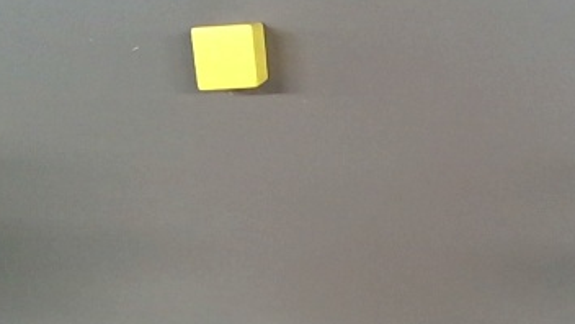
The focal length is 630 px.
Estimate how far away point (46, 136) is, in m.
0.58
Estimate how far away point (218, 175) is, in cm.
58.1
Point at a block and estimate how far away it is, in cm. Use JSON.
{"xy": [229, 54], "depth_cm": 50.2}
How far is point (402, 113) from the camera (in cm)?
55.5
